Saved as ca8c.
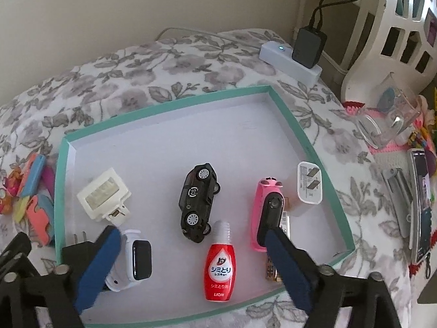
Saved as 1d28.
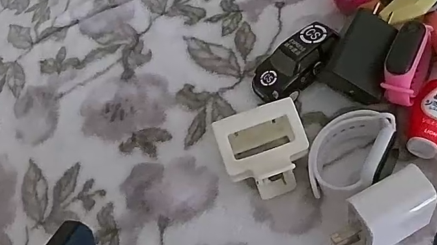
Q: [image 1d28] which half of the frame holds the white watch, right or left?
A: right
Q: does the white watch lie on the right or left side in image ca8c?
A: left
